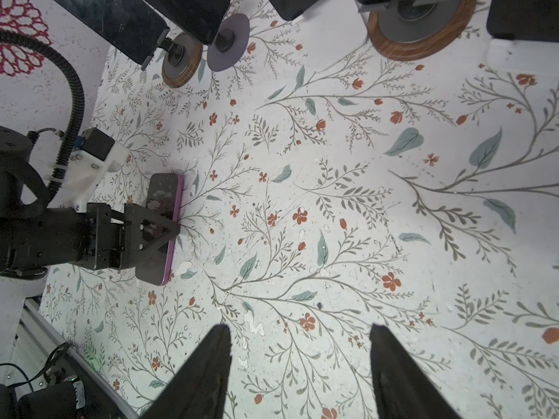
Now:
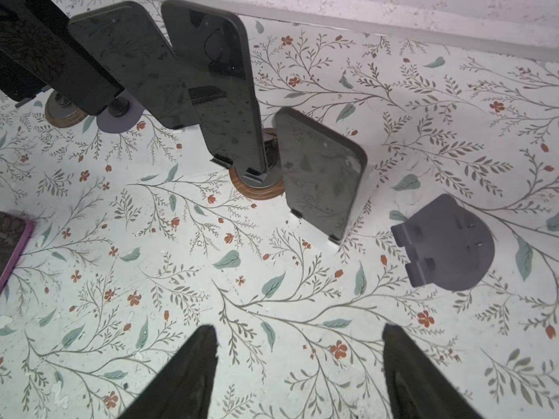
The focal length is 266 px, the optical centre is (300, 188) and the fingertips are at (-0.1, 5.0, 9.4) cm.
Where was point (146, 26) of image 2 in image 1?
out of view
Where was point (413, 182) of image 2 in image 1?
out of view
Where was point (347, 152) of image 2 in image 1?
out of view
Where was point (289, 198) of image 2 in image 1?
[492, 15]
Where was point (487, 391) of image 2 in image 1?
out of view
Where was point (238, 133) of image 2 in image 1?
out of view
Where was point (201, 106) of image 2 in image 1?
out of view
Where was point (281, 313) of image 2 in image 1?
[515, 181]
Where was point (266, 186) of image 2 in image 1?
[434, 31]
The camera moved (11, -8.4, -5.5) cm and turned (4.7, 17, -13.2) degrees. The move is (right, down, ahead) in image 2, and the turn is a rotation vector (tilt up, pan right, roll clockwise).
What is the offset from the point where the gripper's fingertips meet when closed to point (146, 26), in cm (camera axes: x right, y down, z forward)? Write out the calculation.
Same point in image 1: out of view, so can't triangulate
Depth ≈ 23.4 cm
Right of the camera ≈ -13.6 cm
Down from the camera ≈ -13.4 cm
Offset = (right, down, depth) − fingertips = (-13.6, -13.4, 23.4) − (-0.1, 5.0, 9.4) = (-13.5, -18.4, 14.0) cm
Between the fingers? no
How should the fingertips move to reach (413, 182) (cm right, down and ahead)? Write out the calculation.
Same point in image 1: out of view, so can't triangulate
Depth ≈ 30.8 cm
Right of the camera = (x − centre x) × depth / focal length = (413 − 300) × 30.8 / 266 = 13.1 cm
Down from the camera = (y − centre y) × depth / focal length = (182 − 188) × 30.8 / 266 = -0.7 cm
Offset = (right, down, depth) − fingertips = (13.1, -0.7, 30.8) − (-0.1, 5.0, 9.4) = (13.2, -5.7, 21.4) cm
Between the fingers? no
